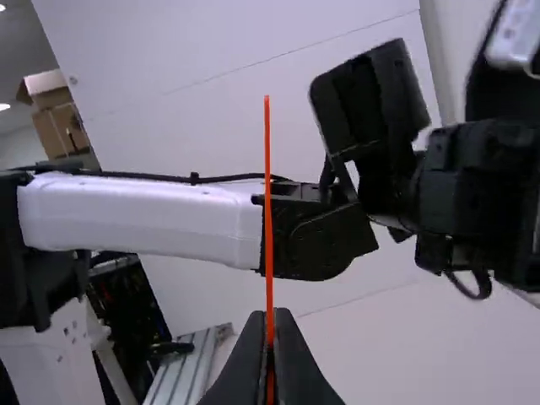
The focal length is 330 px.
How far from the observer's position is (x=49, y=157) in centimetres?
253.6

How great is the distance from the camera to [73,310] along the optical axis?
30.4 cm

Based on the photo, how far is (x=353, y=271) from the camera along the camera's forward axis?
2.646 feet

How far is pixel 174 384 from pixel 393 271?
21.84 inches

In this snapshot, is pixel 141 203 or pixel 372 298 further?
pixel 372 298

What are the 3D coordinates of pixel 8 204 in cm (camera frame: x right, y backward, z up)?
(-18.4, -22.8, 0.1)

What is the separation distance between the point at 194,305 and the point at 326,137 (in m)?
0.712

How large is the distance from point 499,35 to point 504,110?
0.032 metres

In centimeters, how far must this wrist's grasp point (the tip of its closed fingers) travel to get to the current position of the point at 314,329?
71.7

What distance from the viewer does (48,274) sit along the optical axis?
0.270 metres

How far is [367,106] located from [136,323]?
1.899 m

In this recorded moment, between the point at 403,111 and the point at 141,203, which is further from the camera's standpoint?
the point at 141,203

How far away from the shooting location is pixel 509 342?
563 mm

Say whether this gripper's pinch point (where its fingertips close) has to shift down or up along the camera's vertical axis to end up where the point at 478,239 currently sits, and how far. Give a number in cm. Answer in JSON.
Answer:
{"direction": "up", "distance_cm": 2.0}

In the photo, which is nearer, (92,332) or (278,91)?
(278,91)

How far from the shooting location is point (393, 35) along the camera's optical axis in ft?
2.300

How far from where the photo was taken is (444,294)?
737mm

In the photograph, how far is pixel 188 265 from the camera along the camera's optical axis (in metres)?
0.801

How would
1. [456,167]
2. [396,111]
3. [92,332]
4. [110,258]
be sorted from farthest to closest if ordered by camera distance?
1. [110,258]
2. [92,332]
3. [396,111]
4. [456,167]

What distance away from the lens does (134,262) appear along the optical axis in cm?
168.0

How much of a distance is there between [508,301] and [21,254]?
0.797 meters

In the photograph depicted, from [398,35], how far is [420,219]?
0.696 metres

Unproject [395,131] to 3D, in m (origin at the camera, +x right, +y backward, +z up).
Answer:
(0.076, -0.202, 0.046)

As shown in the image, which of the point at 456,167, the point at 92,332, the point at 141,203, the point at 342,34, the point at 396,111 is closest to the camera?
the point at 456,167

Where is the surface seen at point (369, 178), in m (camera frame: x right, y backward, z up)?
(0.069, -0.234, 0.020)

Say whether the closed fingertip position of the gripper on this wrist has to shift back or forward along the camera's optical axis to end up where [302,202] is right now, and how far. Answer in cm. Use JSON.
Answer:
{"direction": "forward", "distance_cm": 12.1}

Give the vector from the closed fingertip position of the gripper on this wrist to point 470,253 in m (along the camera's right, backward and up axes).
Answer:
(0.087, -0.050, 0.014)
